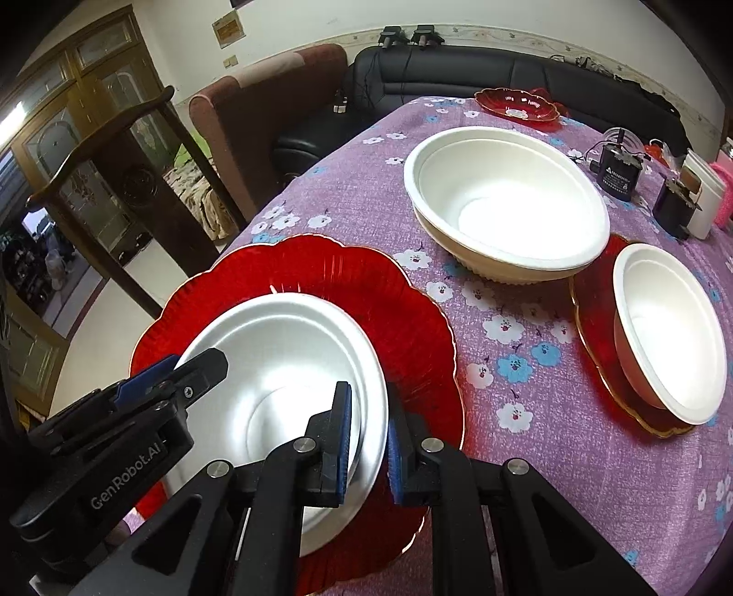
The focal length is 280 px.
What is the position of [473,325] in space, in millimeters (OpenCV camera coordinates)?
(72, 6, 172)

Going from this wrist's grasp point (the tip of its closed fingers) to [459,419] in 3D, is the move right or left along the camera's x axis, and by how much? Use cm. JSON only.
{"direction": "right", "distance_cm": 3.7}

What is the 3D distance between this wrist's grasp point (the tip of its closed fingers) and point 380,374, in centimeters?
2.9

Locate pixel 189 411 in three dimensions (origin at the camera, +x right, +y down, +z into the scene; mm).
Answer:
(-101, 55, 135)

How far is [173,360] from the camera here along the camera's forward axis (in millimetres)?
145

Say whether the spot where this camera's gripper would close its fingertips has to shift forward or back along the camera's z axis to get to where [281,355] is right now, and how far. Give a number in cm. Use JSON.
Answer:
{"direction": "forward", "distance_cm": 2.8}

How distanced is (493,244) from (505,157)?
8.6 centimetres

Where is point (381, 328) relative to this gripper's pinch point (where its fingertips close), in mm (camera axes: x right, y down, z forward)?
(10, -30, 24)

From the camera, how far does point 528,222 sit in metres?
0.191

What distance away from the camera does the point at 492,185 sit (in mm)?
207

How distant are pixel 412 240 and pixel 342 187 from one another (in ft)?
0.351

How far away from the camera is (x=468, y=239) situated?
0.139 metres

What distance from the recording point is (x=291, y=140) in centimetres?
104.1

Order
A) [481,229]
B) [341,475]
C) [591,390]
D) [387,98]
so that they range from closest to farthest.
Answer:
[341,475]
[591,390]
[481,229]
[387,98]

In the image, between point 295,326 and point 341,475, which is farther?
point 295,326

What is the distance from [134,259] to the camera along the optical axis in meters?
1.928

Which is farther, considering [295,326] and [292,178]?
[292,178]

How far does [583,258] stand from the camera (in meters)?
0.120

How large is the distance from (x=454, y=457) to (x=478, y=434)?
7.7 centimetres

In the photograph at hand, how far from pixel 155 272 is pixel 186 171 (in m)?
0.816

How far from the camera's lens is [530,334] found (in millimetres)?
160

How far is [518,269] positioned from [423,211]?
62 millimetres

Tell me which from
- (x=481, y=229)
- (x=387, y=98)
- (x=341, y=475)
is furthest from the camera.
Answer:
(x=387, y=98)

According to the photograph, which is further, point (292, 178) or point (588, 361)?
point (292, 178)

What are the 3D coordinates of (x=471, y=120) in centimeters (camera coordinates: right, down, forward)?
(18.1, -32.5, 35.6)

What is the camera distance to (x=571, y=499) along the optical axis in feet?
0.324

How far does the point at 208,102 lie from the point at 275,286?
1.101 meters
